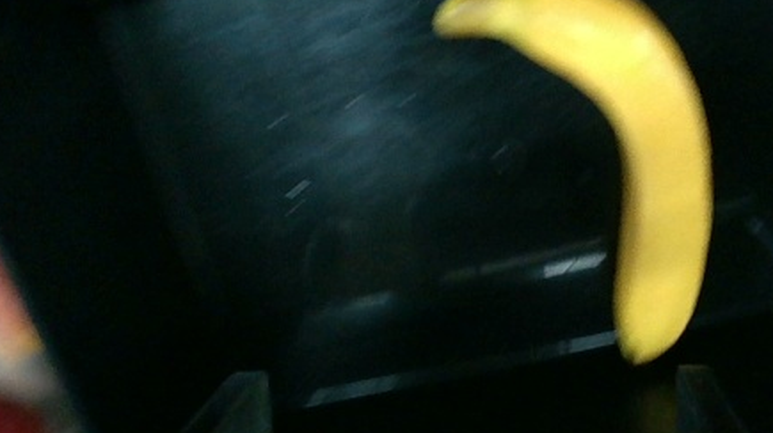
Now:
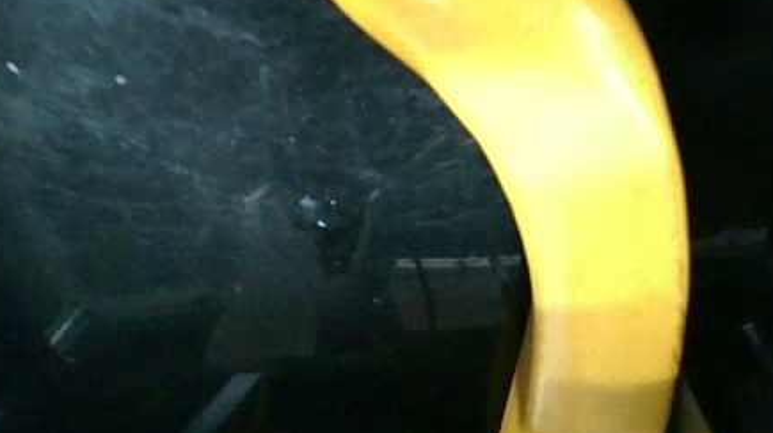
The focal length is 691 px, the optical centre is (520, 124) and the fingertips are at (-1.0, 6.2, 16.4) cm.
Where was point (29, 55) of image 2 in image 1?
[354, 97]
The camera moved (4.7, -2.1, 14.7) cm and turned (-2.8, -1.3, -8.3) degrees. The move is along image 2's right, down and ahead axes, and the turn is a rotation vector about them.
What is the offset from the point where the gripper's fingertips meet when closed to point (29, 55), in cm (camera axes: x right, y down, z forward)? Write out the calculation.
In image 1: (354, 97)
Lens distortion: small
With the camera's turn undone = (354, 97) rotated by (2.8, 1.3, 8.3) degrees = (378, 41)
Disparity in x = 378 - 29 = 349 px
Pixels from centre = 378 - 520 = -142 px
Depth = (focal length * move right - pixels from centre * move ahead) / disparity = (691 * 4.7 - (-142) * 14.7) / 349 = (3247.7 - (-2087.4)) / 349 = 5335.1 / 349 = 15.3 cm
Right of the camera = (x - centre x) * depth / focal length = (29 - 520) * 15.3 / 691 = -10.9 cm
Down from the camera = (y - centre y) * depth / focal length = (55 - 124) * 15.3 / 691 = -1.5 cm
From the fingertips = (right, down, depth) - fingertips = (-10.9, -1.5, 15.3) - (-1.0, 6.2, 16.4) = (-9.9, -7.7, -1.1) cm
Between the fingers? no
